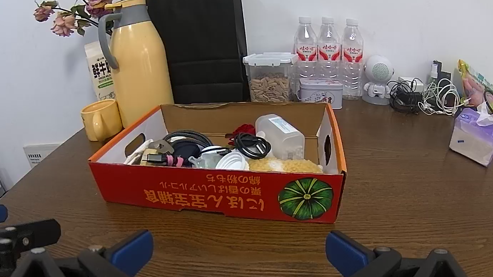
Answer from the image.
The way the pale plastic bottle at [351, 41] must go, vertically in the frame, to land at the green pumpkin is down.
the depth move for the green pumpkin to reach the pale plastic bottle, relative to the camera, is farther
